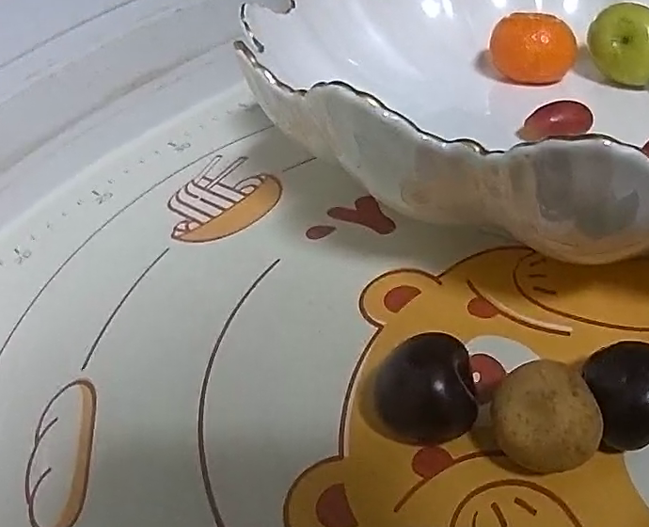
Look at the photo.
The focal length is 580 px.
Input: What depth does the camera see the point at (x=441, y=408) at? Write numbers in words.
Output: Thirteen centimetres
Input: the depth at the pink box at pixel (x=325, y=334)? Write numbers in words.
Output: Pink box not visible
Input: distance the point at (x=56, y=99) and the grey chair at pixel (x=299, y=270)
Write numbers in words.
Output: Can't see any grey chair
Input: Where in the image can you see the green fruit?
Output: (x=630, y=44)
